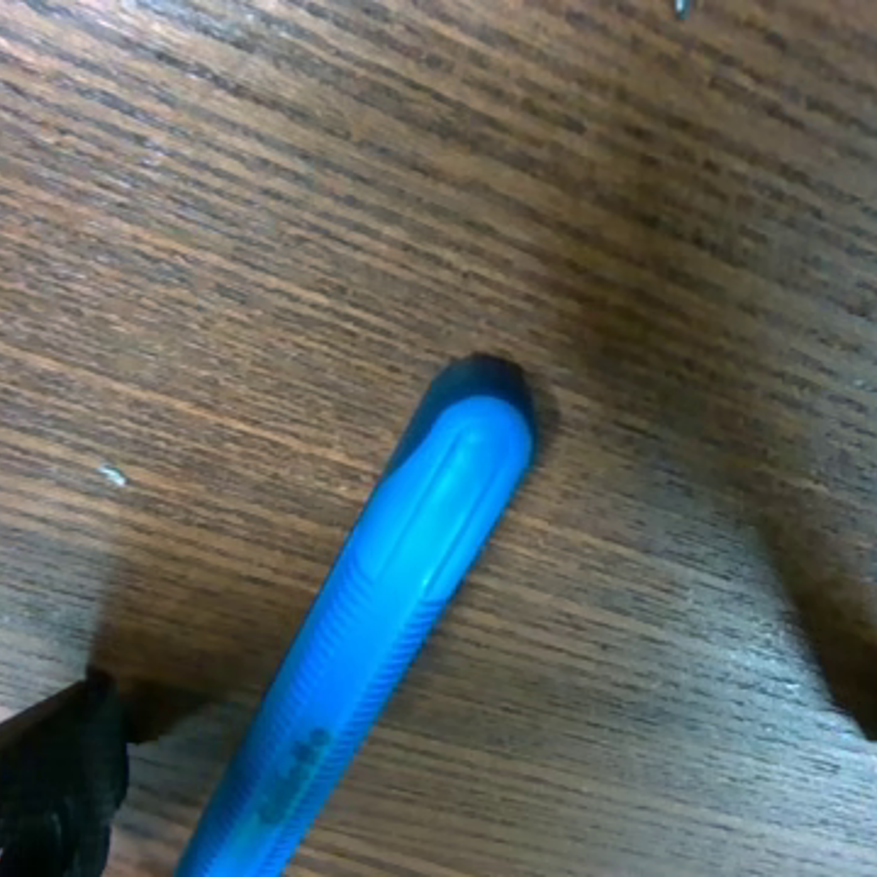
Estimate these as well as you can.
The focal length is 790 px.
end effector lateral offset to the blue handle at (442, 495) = left by 0.5 cm
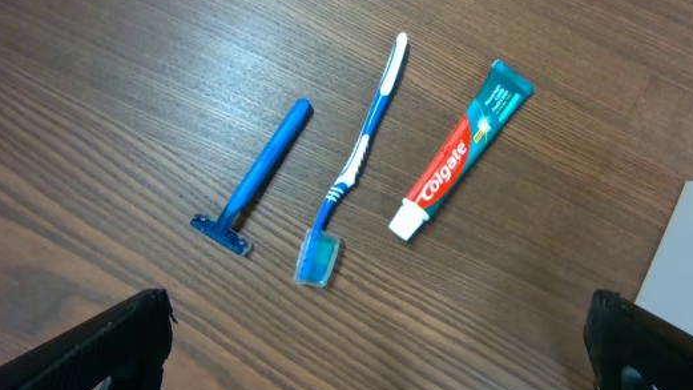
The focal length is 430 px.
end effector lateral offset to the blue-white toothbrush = left by 4.0 cm
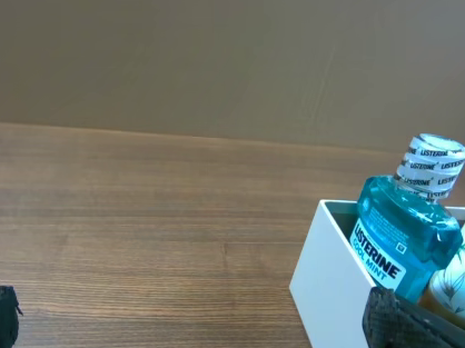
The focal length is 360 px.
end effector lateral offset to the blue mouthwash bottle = right by 13.8 cm
